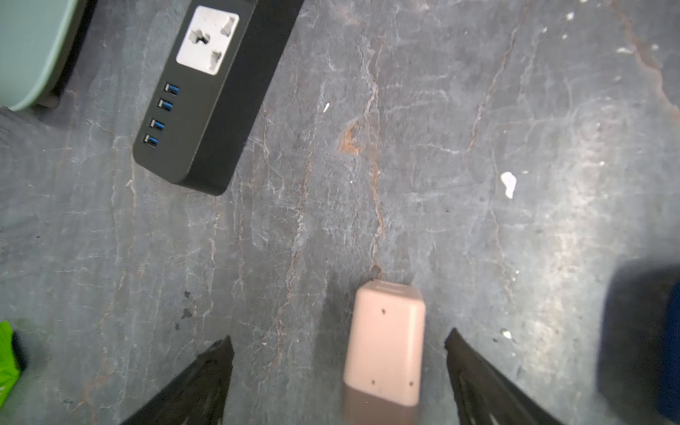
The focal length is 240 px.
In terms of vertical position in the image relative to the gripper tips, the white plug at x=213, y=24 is further up.
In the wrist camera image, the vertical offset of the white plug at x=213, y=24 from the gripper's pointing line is 11.8 cm up.
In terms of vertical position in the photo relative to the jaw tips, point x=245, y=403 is further down.
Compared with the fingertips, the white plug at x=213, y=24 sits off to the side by 7.1 cm left.
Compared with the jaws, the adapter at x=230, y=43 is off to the left.
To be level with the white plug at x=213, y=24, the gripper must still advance 10.4 cm.
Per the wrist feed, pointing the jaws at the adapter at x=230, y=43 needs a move up.
